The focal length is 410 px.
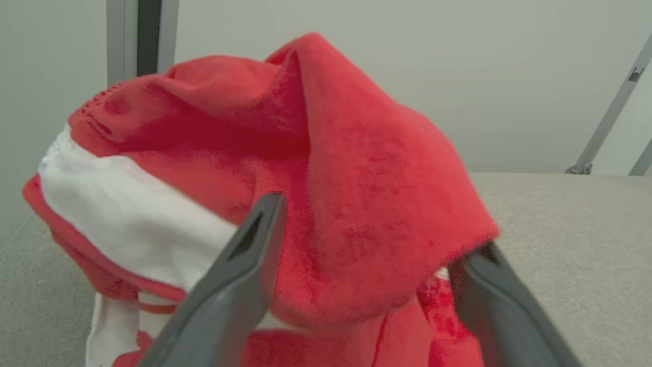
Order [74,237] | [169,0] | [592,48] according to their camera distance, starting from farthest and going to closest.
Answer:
[592,48] → [169,0] → [74,237]

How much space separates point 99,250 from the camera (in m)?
0.150

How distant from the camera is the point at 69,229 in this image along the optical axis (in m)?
0.158

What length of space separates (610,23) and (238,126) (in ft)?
3.097

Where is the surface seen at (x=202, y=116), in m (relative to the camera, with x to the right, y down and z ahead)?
(-0.041, -0.022, 0.142)

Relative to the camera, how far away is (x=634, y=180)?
0.531m

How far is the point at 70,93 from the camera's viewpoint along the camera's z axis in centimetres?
50.9

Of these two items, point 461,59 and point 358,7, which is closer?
point 358,7

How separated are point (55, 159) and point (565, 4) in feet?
2.749

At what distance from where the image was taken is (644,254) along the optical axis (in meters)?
0.352

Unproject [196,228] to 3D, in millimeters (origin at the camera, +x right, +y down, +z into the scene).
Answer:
(-39, 14, 128)

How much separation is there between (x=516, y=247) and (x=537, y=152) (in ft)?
2.330

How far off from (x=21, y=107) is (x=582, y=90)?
100.3cm

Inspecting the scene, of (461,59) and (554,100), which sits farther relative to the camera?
(554,100)

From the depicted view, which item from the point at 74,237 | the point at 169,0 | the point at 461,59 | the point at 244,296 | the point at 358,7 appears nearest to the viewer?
the point at 244,296

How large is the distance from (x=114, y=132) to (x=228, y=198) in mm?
60

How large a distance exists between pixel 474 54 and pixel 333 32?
277mm

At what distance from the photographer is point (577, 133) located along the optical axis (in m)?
0.955

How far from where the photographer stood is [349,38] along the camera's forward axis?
605 millimetres

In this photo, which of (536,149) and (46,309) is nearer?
(46,309)

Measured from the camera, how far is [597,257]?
333 millimetres

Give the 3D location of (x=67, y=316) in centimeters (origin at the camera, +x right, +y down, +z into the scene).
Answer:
(-13.4, 6.9, 22.2)

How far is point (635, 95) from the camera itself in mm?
917
